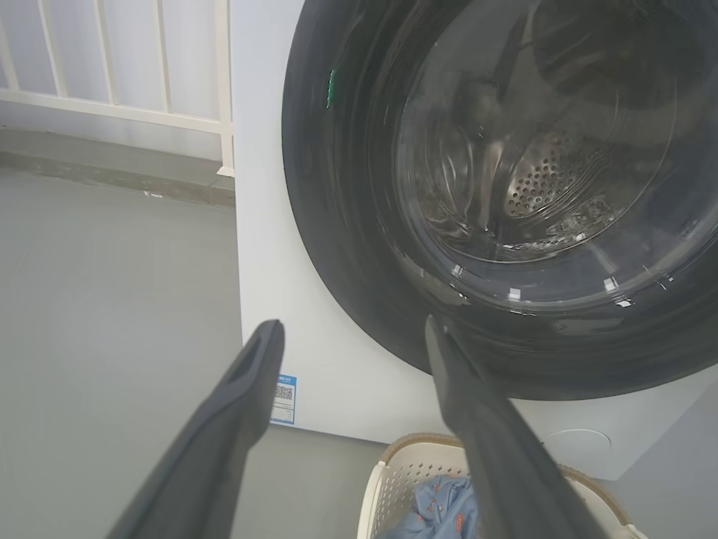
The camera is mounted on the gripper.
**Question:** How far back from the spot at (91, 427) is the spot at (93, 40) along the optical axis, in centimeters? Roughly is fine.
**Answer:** 47

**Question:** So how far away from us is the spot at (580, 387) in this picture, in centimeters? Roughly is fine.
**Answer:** 39

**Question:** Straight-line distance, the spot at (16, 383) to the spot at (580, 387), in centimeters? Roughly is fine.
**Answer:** 78

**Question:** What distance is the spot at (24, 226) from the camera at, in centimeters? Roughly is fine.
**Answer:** 91

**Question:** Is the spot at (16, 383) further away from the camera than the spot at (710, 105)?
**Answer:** yes

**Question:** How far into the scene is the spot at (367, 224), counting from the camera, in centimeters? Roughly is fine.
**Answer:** 34

